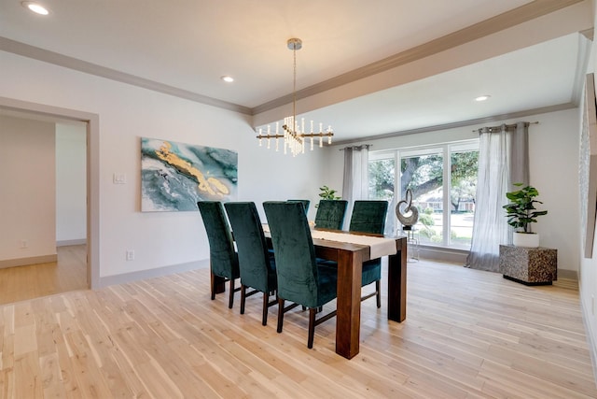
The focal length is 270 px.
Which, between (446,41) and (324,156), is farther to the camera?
(324,156)

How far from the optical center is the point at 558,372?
177cm

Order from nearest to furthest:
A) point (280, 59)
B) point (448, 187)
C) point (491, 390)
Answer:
point (491, 390), point (280, 59), point (448, 187)

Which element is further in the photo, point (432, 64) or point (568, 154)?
point (568, 154)

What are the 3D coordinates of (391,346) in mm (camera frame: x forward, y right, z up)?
(2094, 713, -1125)

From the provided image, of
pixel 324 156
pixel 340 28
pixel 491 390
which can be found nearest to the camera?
pixel 491 390

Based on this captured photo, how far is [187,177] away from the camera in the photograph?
13.4ft

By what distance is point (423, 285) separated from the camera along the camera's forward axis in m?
3.55

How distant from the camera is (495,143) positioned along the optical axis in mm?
4352

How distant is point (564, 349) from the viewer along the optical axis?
204 centimetres

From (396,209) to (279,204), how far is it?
3.71 metres

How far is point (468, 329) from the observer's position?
2.36 m

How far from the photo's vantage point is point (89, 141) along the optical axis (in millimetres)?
3307

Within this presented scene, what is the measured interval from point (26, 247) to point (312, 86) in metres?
5.30

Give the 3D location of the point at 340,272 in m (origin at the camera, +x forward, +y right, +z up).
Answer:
(2.02, 0.31, -0.54)

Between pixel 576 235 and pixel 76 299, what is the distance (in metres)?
6.35

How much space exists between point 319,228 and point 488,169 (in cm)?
310

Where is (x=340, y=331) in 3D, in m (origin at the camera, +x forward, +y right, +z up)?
(1.99, 0.30, -0.96)

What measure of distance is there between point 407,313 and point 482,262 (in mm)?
2544

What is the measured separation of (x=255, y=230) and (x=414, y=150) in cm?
432

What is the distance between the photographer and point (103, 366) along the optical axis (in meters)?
1.81

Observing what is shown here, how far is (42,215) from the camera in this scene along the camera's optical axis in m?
4.64

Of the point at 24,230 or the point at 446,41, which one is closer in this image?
the point at 446,41
